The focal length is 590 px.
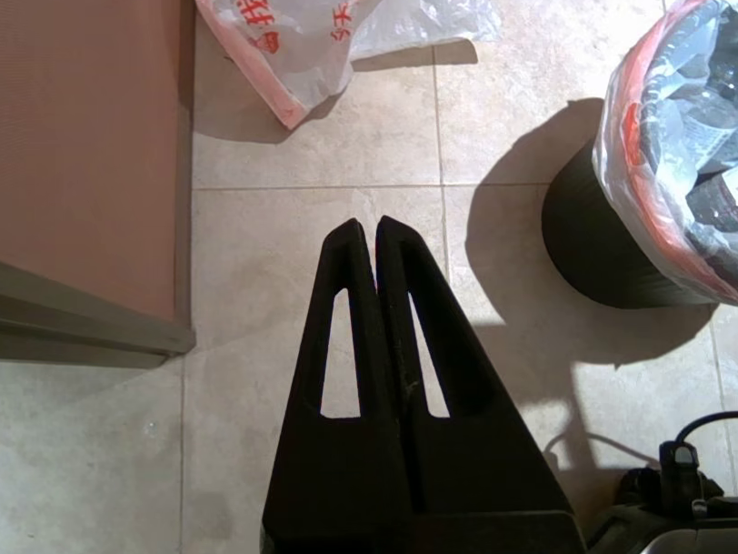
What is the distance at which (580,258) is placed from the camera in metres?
0.66

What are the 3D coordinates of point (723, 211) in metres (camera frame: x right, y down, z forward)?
(0.290, -0.055, 0.519)

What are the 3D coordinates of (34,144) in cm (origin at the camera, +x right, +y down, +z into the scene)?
(-16.1, -6.4, 27.4)

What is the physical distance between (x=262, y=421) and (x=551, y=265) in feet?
1.27

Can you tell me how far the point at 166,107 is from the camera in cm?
58.7

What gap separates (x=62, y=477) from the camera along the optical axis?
640mm

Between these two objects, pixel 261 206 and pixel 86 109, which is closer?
pixel 86 109

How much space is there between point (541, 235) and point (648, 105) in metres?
0.30

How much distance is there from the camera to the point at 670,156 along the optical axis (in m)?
0.46

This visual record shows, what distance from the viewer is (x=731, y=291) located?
0.43 meters

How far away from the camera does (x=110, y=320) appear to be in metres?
0.36

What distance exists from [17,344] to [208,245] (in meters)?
0.39

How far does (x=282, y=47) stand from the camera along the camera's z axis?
0.58 metres

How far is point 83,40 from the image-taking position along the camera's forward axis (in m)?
0.34

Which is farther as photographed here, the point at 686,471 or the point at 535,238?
the point at 535,238

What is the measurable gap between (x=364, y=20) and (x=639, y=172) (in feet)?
1.37
